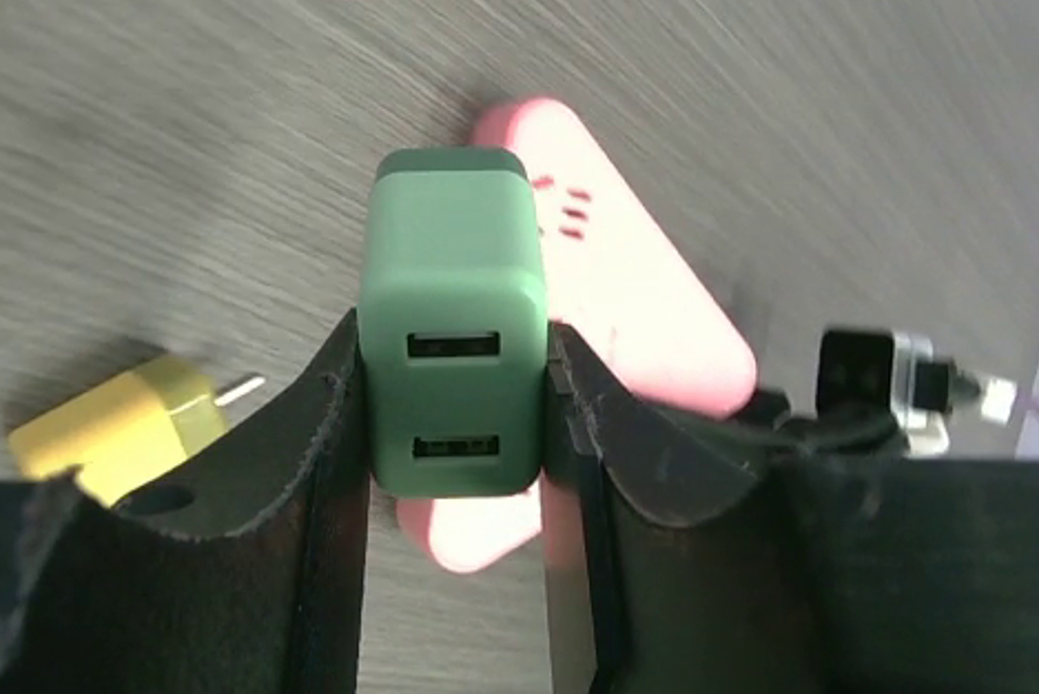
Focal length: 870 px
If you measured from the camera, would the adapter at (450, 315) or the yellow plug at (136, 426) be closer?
Closer: the adapter
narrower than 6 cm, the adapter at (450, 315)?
Yes
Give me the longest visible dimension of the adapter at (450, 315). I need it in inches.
2.1 in or so.
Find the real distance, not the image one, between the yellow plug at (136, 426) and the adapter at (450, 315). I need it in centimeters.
Straight line: 11.9 cm.
